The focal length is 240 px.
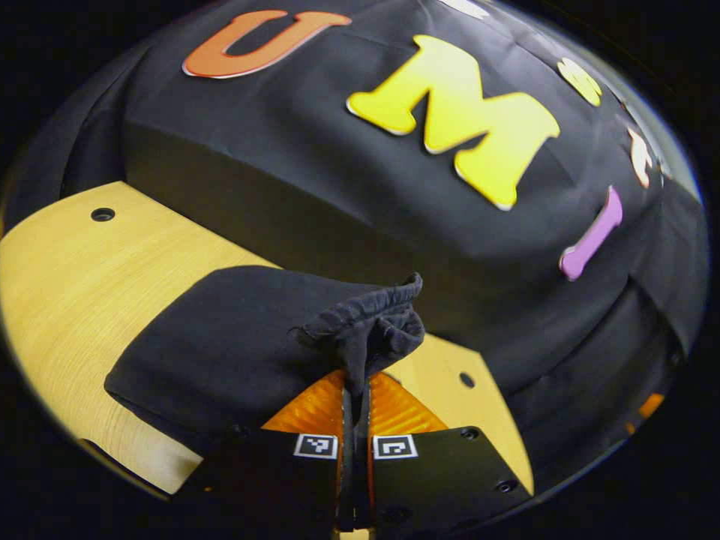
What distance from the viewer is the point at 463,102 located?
28.2 cm

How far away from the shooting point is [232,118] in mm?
280

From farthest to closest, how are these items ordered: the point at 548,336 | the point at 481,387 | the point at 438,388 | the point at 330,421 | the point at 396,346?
the point at 548,336
the point at 481,387
the point at 438,388
the point at 396,346
the point at 330,421

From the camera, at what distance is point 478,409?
385 mm

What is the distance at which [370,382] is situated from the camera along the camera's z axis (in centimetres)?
11.6

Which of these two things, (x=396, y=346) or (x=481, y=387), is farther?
(x=481, y=387)

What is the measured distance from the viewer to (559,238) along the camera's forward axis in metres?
0.40

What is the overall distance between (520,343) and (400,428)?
67.9cm

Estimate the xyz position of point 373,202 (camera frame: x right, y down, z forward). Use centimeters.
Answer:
(2.2, -12.3, 36.8)

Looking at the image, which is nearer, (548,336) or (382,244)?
(382,244)

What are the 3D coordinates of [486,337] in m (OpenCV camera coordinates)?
(0.333, 0.202, 0.547)

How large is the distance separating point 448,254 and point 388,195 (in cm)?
16.3

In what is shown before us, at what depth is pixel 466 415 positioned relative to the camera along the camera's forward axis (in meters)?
0.35

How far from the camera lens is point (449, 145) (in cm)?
32.3

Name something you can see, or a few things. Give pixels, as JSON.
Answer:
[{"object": "tabletop", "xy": [103, 214]}, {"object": "black jeans", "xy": [222, 337]}, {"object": "wooden table", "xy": [72, 285]}]

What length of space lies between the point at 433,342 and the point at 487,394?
21.1 centimetres

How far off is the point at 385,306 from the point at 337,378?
5.2cm

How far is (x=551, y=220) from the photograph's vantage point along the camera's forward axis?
1.237 ft
